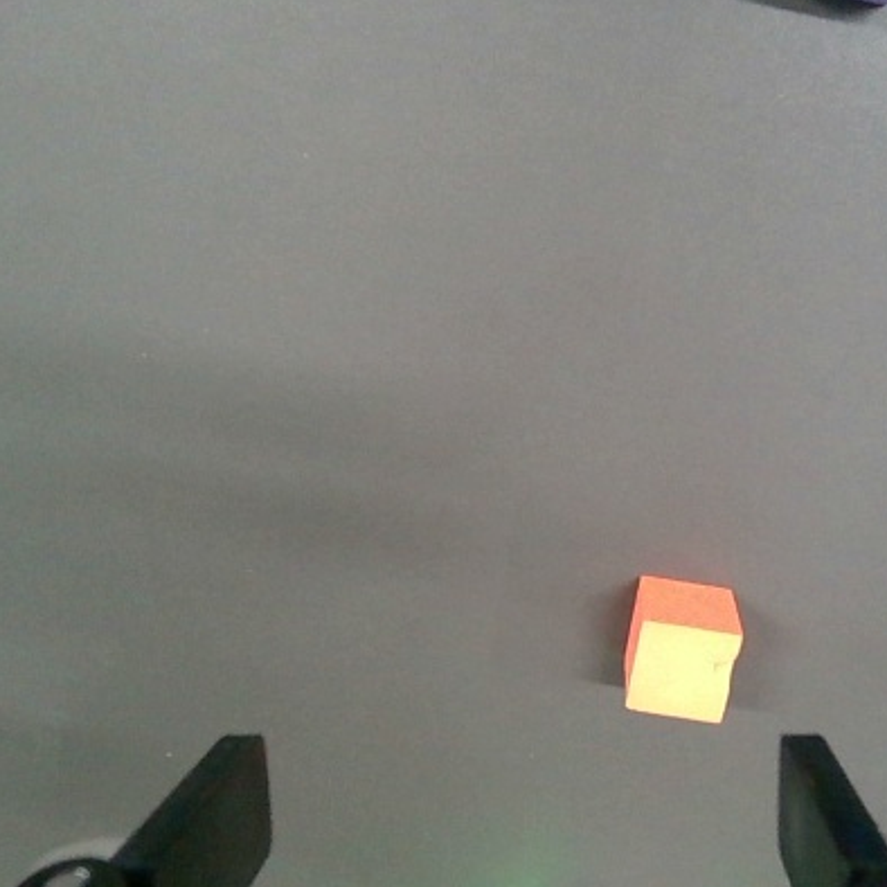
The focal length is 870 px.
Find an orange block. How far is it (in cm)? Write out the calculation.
Pixel: (685, 633)
Opposite edges: (672, 714), (694, 583)
Size in pixels = sqrt((694 - 672)**2 + (714 - 583)**2) = 133 px
Real size ~ 8.3 cm
Depth = focal length * real size / size in pixels = 870 * 8.3 / 133 = 54.3 cm
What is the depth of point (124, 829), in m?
0.651
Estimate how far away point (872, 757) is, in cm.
60.1
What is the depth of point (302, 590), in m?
0.585
